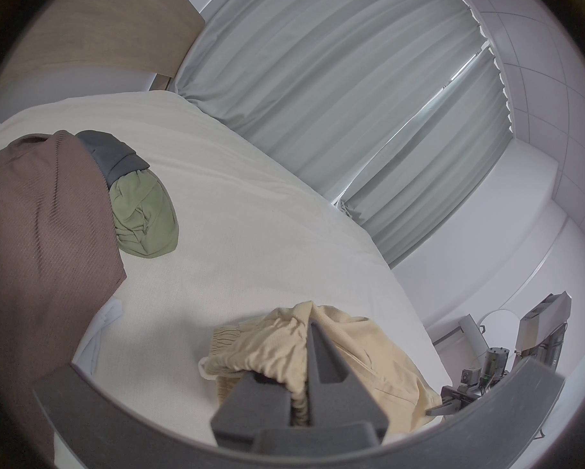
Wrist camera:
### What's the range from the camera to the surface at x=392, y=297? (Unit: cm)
72.2 centimeters.

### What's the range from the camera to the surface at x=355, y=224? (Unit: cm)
141.6 centimeters.

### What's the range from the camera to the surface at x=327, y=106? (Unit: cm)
88.5 centimeters.

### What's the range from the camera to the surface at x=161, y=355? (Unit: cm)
11.5 centimeters.

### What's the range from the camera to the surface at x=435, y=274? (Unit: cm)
152.5 centimeters.

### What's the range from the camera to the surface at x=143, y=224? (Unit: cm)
16.7 centimeters.

